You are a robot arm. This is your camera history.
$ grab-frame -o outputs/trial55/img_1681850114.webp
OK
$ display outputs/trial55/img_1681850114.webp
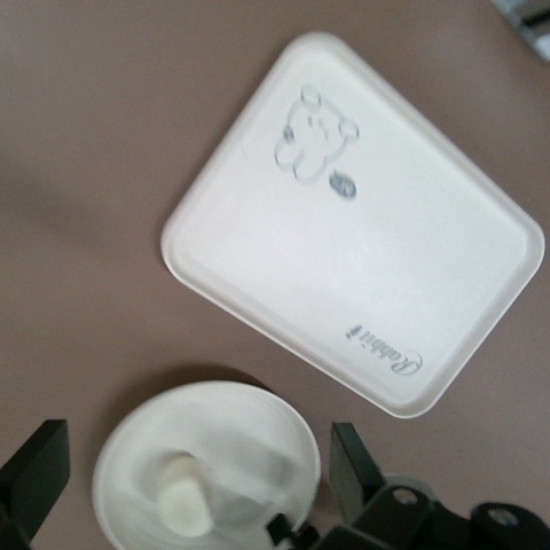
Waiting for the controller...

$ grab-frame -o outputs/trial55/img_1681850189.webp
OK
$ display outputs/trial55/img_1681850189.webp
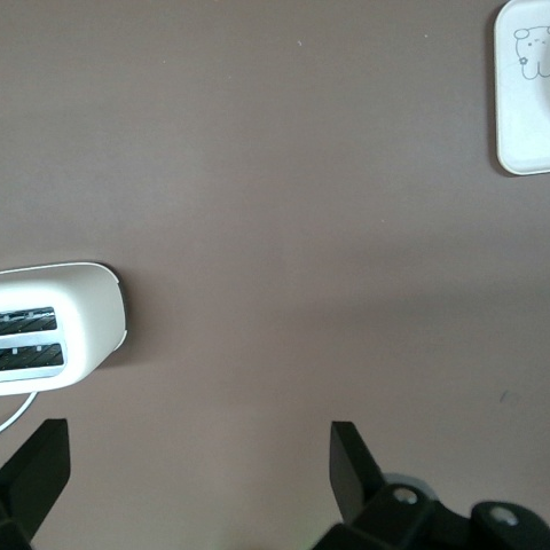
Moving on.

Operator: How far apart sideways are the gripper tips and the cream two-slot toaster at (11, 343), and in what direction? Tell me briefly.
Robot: From here, 23.8 centimeters to the left.
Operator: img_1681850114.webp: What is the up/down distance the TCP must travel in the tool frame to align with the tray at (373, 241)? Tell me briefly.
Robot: A correction of 7.6 centimeters up.
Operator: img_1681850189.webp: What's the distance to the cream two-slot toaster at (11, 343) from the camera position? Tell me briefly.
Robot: It's 50.9 centimeters away.
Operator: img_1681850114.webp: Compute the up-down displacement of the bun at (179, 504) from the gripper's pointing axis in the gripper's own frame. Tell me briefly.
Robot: 14.7 centimeters down relative to the gripper axis.
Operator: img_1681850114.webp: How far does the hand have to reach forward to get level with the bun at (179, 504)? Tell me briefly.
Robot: Close to 19.9 centimeters.
